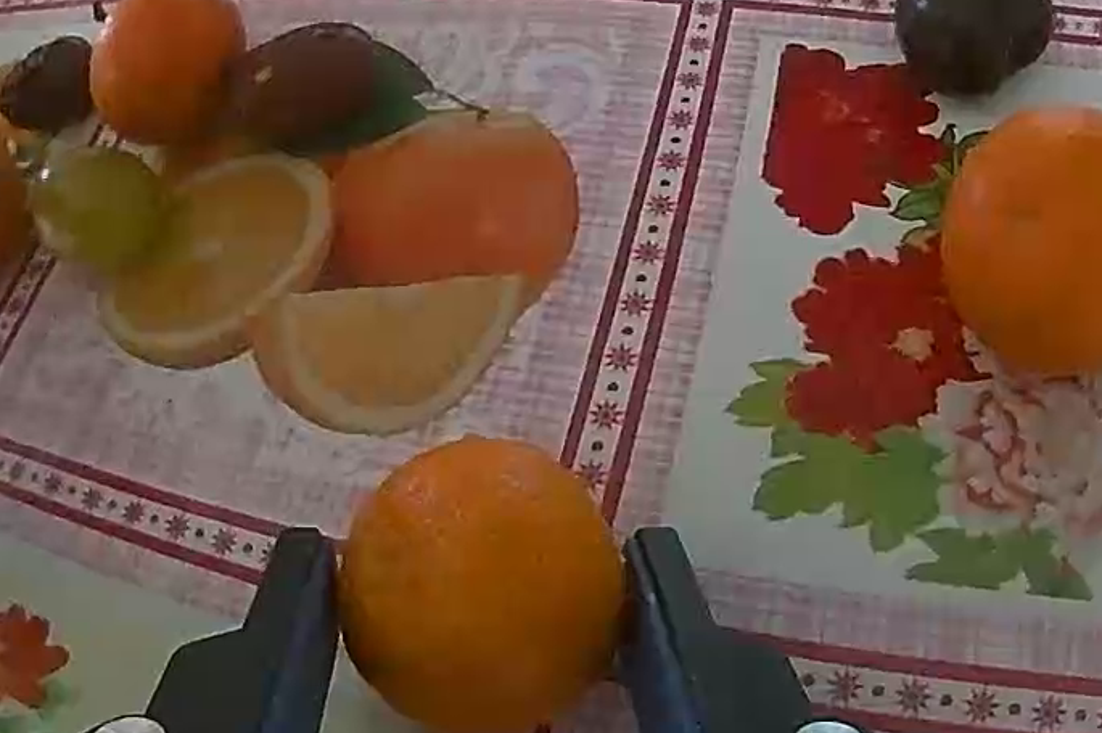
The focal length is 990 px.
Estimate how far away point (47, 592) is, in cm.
15.0
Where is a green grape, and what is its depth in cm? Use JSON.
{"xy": [102, 206], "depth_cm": 17.3}
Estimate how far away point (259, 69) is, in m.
0.18
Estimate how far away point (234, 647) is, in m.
0.09
